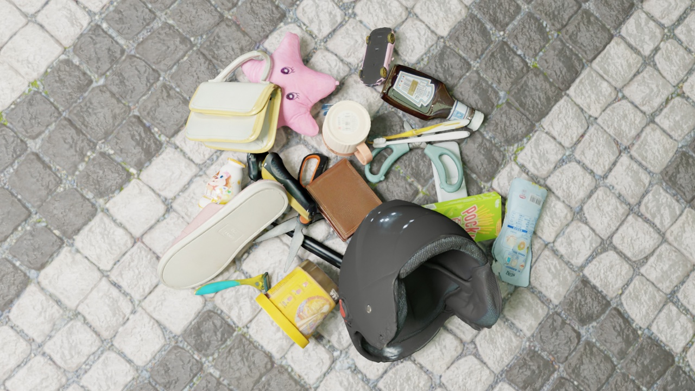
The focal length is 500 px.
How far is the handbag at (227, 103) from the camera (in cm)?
86.6
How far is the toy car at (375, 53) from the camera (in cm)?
93.2
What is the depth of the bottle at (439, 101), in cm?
93.9
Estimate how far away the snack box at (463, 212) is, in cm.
91.8
